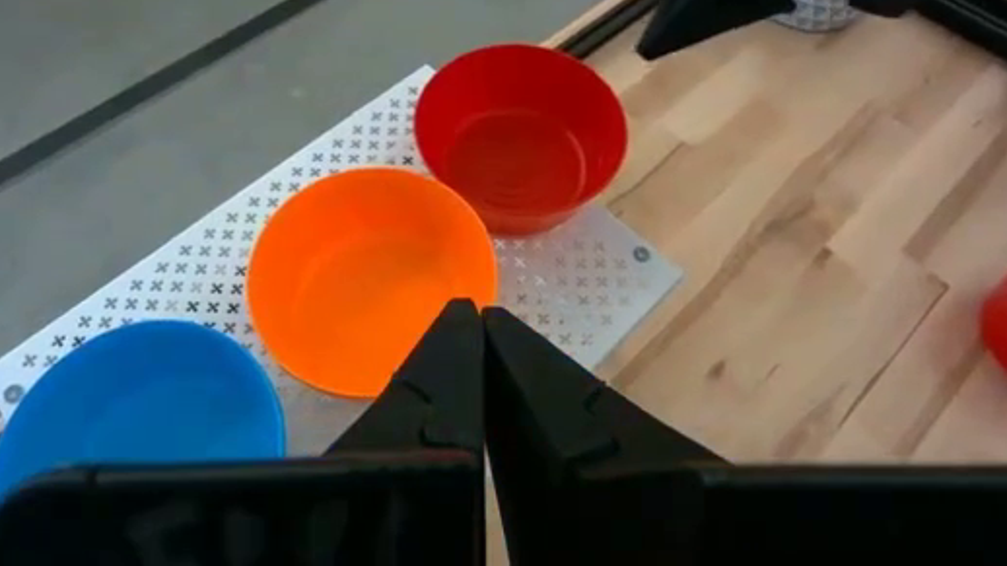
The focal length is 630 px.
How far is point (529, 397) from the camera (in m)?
0.073
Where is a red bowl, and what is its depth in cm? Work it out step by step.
Pixel: (521, 121)
Edges: (452, 61), (590, 198)
Span in pixels = sqrt((590 - 452)^2 + (198 - 61)^2) = 194 px
Real span: about 11.2 cm
Distance from the camera = focal length * real span / span in pixels = 630 * 11.2 / 194 = 36.4 cm
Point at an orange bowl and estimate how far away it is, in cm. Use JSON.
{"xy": [374, 246], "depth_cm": 34.5}
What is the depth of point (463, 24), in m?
1.846
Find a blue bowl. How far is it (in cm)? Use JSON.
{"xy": [158, 397], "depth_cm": 30.8}
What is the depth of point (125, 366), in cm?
29.5
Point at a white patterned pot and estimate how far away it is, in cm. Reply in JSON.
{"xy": [823, 12], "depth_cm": 61.9}
